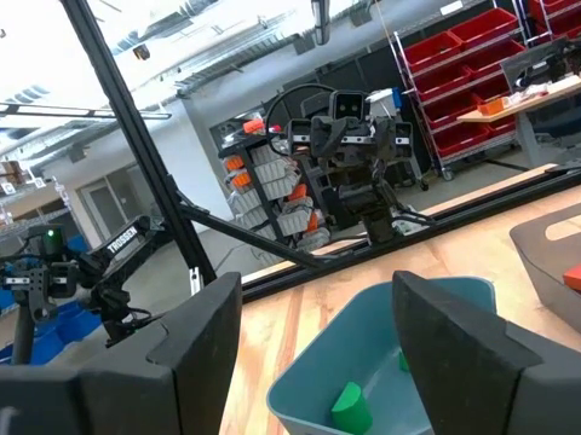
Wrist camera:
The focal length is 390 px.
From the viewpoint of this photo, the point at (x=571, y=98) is 2.70 m away.
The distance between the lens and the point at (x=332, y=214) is 3.92 m.
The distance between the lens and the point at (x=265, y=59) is 4.75 m.
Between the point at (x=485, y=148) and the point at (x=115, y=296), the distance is 3.64 m.
